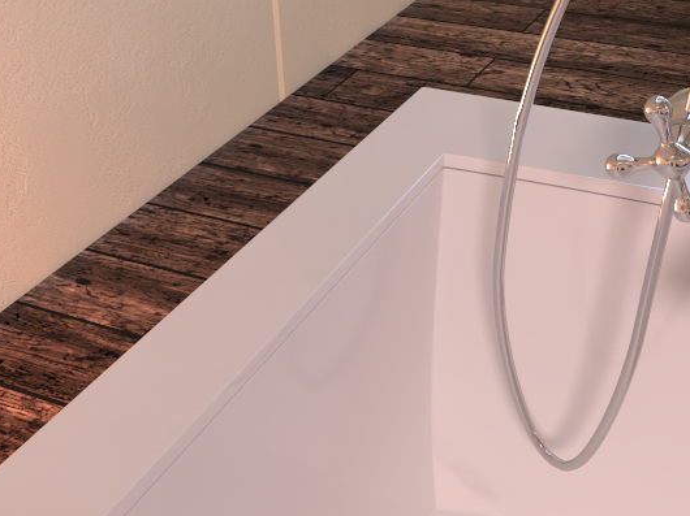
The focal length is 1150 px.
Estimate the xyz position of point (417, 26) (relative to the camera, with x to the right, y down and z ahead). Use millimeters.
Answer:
(207, -664, 3305)

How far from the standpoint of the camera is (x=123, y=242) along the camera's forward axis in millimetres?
2307

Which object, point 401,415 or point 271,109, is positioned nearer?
point 401,415

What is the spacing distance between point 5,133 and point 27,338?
0.36 meters

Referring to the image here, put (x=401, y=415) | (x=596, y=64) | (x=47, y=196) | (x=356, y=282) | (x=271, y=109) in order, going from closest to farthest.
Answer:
(x=356, y=282)
(x=401, y=415)
(x=47, y=196)
(x=271, y=109)
(x=596, y=64)

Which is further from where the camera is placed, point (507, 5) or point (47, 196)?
point (507, 5)

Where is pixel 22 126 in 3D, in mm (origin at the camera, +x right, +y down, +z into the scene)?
(-568, -232, 2030)

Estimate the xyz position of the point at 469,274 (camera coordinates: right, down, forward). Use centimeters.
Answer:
(12, 2, 116)

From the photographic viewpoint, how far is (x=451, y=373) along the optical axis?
1.21 m

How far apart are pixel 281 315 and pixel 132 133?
1.53m

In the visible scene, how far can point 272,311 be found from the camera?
894 millimetres

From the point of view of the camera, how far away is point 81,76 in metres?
2.15

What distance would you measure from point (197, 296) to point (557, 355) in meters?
0.41

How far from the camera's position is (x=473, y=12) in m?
3.39

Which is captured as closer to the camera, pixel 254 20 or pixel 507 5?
pixel 254 20

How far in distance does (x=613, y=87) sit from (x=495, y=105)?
1778mm

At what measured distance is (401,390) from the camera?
1.15 m

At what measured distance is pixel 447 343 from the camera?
120 centimetres

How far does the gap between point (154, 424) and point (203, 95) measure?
1.83 m

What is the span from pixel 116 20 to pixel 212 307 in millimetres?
1429

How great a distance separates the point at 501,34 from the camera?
323cm

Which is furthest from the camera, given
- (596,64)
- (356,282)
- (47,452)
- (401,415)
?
(596,64)

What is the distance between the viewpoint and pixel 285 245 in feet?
3.21
